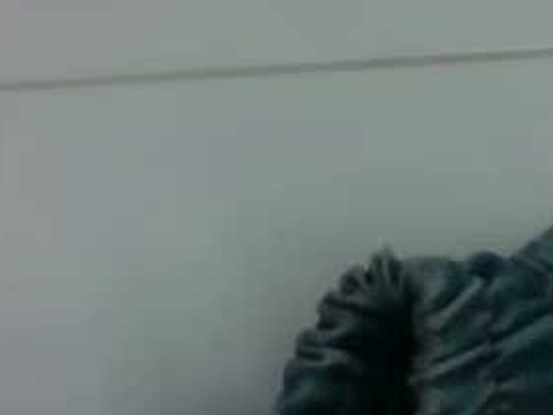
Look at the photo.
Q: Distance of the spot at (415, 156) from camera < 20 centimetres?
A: no
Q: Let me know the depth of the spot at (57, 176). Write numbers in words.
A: thirty-one centimetres
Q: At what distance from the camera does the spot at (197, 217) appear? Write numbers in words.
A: thirty-one centimetres
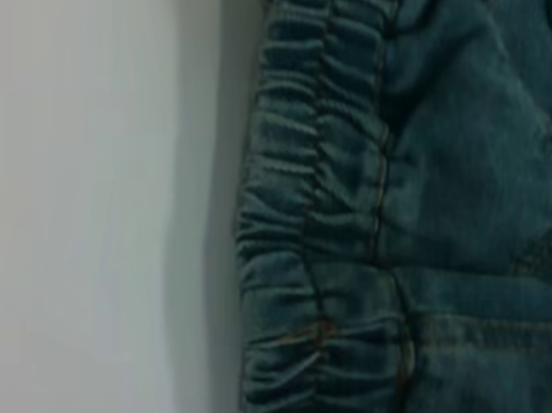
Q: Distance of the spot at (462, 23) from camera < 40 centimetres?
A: yes
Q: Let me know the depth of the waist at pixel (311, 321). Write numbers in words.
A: twenty-two centimetres
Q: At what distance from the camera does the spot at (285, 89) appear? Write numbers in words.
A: twenty-three centimetres
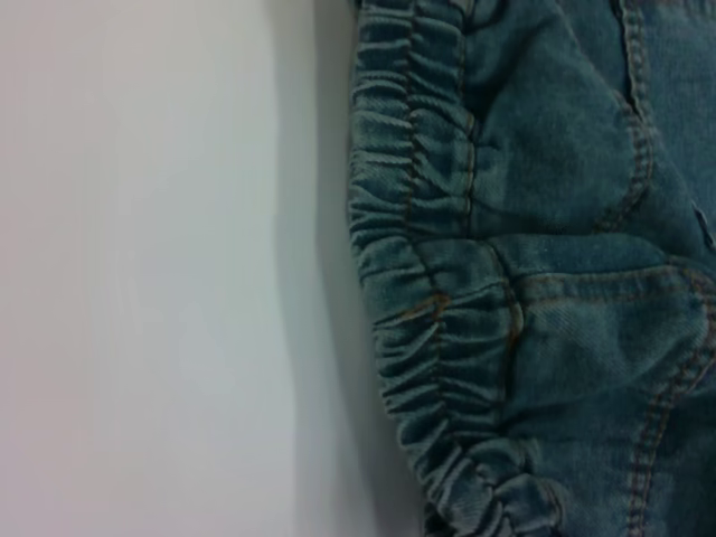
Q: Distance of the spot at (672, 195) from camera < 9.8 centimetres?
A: no
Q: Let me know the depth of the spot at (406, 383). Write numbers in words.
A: twenty centimetres
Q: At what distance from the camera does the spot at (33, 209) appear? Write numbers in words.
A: sixteen centimetres
